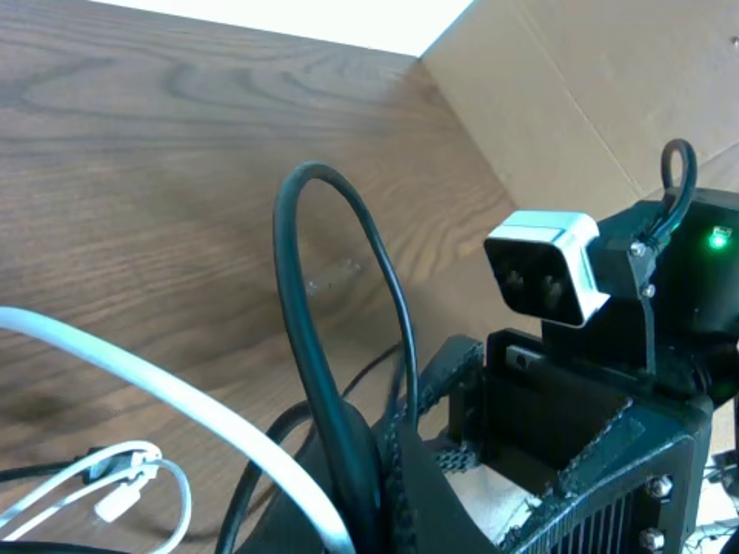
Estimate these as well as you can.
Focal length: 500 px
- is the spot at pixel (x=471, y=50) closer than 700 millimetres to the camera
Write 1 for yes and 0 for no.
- 0
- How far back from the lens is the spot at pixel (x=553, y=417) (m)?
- Approximately 0.213 metres.
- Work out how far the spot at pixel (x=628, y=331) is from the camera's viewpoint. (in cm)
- Approximately 19.6 centimetres.
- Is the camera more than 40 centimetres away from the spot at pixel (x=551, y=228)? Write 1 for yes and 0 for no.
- 0
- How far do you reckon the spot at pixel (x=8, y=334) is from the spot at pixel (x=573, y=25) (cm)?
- Approximately 80.4 centimetres.
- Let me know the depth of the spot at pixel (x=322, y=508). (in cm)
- Approximately 6.6 centimetres.
